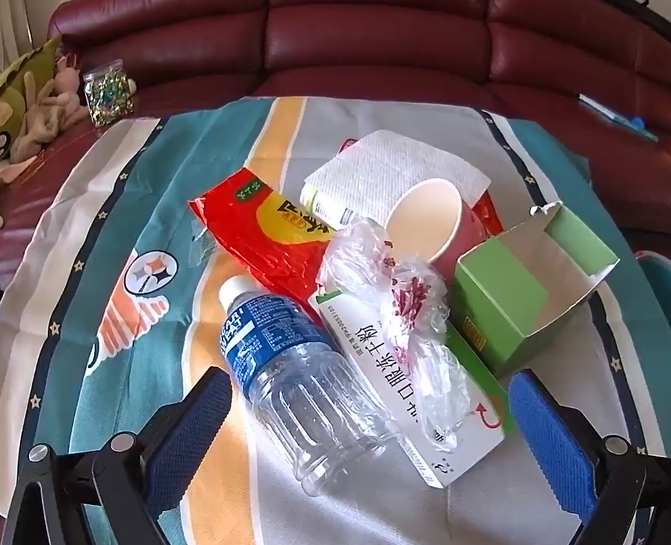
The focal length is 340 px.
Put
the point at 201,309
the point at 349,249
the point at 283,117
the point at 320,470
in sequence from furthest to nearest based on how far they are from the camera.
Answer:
the point at 283,117
the point at 201,309
the point at 349,249
the point at 320,470

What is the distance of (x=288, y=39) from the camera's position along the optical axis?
2.863 feet

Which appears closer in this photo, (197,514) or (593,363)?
(197,514)

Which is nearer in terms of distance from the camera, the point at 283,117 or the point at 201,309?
the point at 201,309

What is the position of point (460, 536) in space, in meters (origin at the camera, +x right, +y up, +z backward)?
(0.077, -0.172, -0.162)

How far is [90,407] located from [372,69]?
1.006m

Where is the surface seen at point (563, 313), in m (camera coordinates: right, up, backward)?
(0.123, -0.022, -0.156)

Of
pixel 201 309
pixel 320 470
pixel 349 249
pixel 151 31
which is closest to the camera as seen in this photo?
pixel 320 470

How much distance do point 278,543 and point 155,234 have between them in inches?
12.46

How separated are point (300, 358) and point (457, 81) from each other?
993mm

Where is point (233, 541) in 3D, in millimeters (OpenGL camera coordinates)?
(-71, -174, -165)

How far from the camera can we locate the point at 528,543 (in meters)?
0.151

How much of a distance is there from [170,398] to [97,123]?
714mm

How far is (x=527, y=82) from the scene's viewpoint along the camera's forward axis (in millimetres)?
895

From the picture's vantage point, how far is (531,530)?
0.156m

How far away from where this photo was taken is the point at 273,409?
0.573ft

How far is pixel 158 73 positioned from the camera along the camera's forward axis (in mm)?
866

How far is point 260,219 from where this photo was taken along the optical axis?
300 millimetres

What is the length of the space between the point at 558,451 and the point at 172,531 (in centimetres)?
23.7

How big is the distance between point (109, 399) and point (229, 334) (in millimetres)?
138

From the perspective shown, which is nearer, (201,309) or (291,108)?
(201,309)

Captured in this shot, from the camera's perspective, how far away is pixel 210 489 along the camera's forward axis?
0.610 ft

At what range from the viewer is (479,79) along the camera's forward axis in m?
0.927
